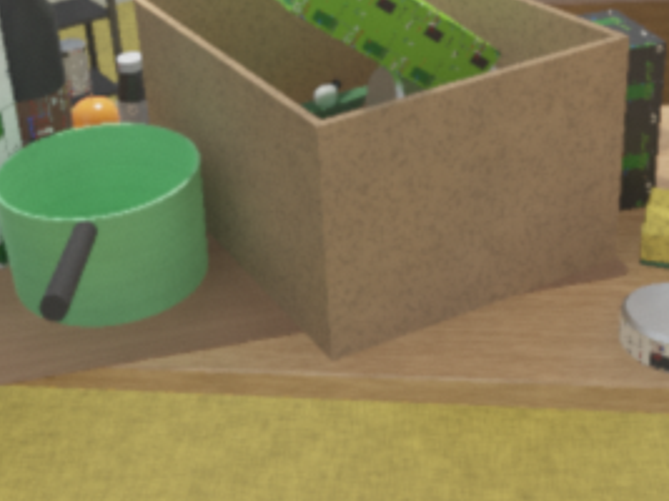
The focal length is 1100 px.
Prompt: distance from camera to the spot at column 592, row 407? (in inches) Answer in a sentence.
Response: The spot at column 592, row 407 sits 37.2 inches from the camera.

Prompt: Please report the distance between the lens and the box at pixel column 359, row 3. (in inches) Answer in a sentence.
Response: The box at pixel column 359, row 3 is at a depth of 37.7 inches.

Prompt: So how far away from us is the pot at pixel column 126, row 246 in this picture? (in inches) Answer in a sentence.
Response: The camera depth at the pot at pixel column 126, row 246 is 38.4 inches.

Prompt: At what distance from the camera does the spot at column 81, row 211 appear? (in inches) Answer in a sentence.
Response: The distance between the camera and the spot at column 81, row 211 comes out to 45.5 inches.

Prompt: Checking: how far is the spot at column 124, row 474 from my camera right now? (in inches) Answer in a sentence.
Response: The distance between the camera and the spot at column 124, row 474 comes out to 82.9 inches.

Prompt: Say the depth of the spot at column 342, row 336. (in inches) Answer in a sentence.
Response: In this image, the depth of the spot at column 342, row 336 is roughly 37.5 inches.

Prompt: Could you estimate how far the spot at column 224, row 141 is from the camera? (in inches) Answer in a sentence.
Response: The distance from the camera to the spot at column 224, row 141 is 40.6 inches.

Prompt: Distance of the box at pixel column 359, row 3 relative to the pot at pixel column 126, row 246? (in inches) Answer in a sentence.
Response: The distance from the pot at pixel column 126, row 246 to the box at pixel column 359, row 3 is 11.7 inches.

